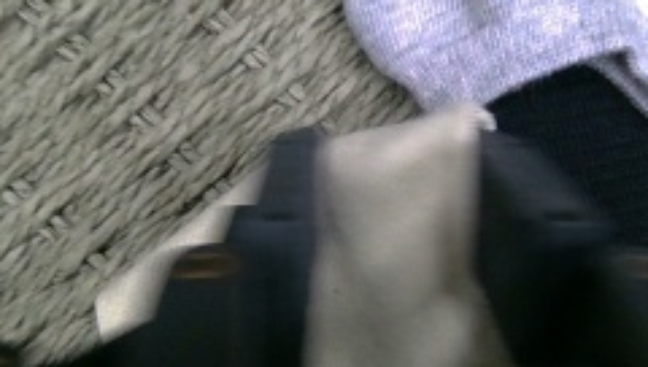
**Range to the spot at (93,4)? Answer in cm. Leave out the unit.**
12.1

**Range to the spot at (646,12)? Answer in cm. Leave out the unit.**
10.6

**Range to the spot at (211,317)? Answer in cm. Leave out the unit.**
6.5

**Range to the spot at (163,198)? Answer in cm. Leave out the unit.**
12.3

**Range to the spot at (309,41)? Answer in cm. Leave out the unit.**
12.5

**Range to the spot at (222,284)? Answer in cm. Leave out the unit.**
7.0

